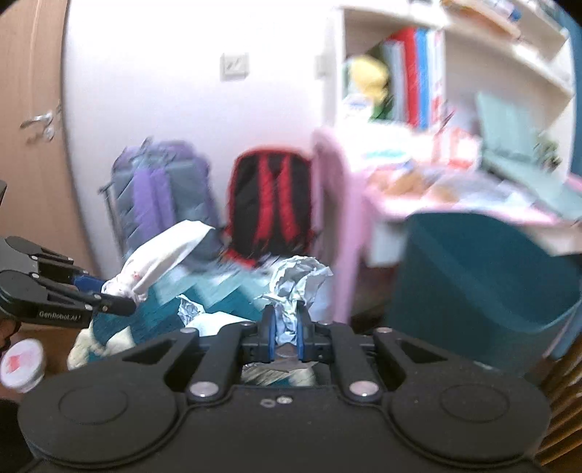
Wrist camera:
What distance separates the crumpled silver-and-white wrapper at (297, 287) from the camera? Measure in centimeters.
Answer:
14.8 cm
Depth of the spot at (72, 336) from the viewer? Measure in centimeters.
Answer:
103.8 cm
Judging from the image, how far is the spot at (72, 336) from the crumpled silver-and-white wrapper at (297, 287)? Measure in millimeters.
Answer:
1499 mm
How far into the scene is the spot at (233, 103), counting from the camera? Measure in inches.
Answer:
31.2 in
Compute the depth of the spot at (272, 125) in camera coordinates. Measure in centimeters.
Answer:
82.9 cm
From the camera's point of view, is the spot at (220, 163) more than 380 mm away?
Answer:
yes
